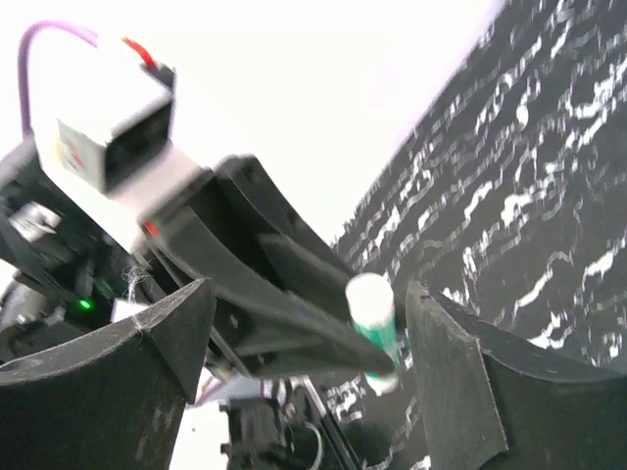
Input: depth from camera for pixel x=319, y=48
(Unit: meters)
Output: About 0.641 m from the camera.
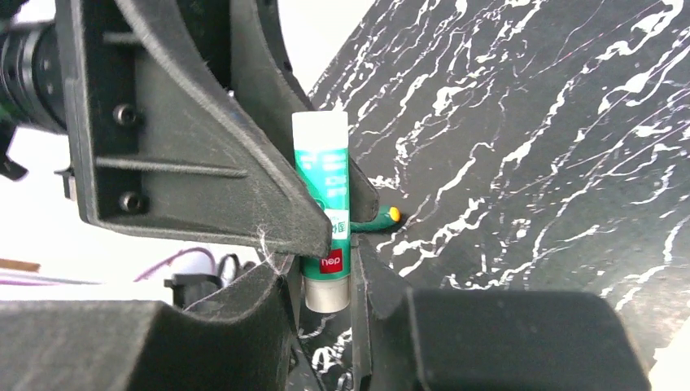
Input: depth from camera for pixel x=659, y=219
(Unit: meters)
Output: About 0.272 m from the camera.
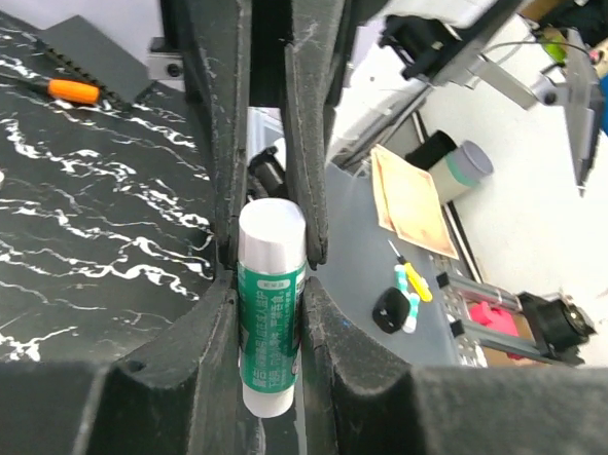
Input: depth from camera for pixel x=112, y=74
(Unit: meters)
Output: About 0.663 m from the camera.
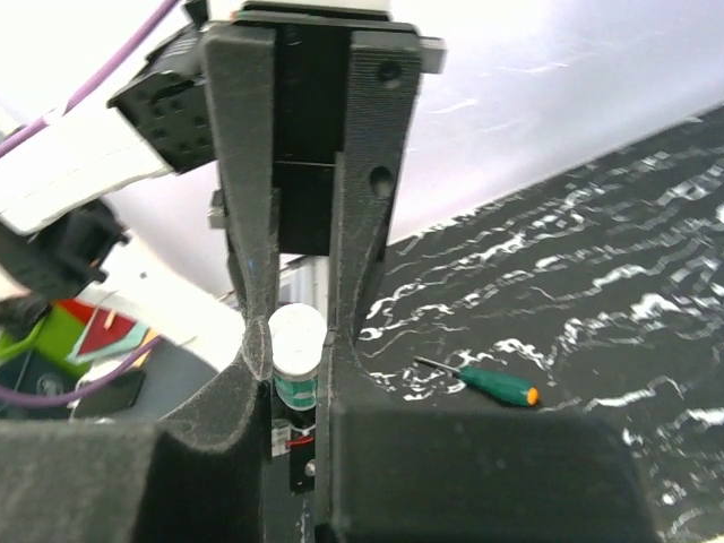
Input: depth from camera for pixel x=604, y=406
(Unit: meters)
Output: About 0.488 m from the camera.
